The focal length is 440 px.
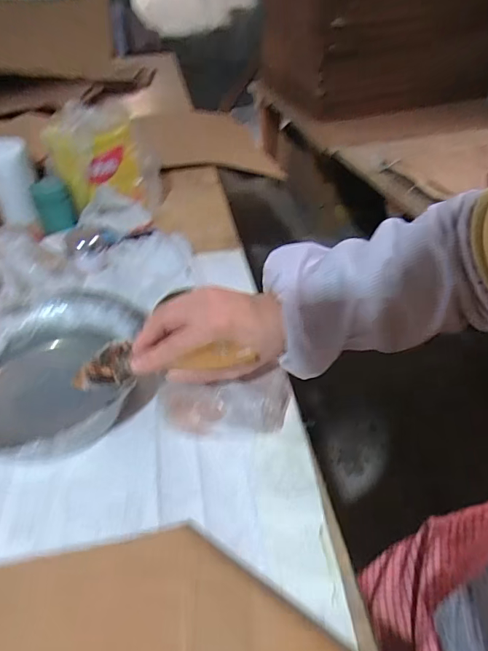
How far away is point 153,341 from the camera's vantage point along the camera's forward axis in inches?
14.29

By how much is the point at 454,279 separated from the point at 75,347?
42.4cm

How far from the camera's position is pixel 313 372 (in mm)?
376

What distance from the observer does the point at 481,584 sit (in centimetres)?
31.6

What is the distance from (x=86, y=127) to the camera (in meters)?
0.773

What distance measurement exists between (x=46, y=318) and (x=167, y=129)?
3.364ft

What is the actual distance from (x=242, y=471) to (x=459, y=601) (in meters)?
0.199

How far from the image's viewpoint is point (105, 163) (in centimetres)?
75.8

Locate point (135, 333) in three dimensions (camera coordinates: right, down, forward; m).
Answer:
(-0.126, 0.009, 0.509)

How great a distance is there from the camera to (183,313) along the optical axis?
357 millimetres

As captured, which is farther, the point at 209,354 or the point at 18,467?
the point at 18,467

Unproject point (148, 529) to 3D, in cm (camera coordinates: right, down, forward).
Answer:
(-8.4, 18.1, 38.8)

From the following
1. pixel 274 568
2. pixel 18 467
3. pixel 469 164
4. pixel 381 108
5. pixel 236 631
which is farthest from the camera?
pixel 381 108

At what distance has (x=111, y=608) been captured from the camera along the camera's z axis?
1.056ft

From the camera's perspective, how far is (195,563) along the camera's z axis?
0.341 m

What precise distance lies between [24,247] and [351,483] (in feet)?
3.034

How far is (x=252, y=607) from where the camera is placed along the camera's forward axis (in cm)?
31.8

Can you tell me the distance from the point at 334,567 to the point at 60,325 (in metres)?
0.406

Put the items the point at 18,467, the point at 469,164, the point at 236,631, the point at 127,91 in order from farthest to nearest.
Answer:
the point at 127,91, the point at 469,164, the point at 18,467, the point at 236,631

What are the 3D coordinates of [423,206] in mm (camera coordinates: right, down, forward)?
(479, -318, 1171)

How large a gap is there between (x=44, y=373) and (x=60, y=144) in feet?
1.483

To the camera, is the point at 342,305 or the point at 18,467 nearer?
the point at 342,305
